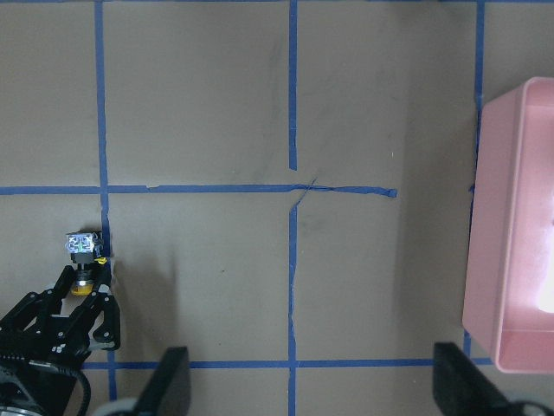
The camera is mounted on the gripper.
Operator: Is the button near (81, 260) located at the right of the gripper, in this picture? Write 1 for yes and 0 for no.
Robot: 0
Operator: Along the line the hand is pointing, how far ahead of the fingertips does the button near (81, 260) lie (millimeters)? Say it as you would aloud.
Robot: Three hundred thirty millimetres.
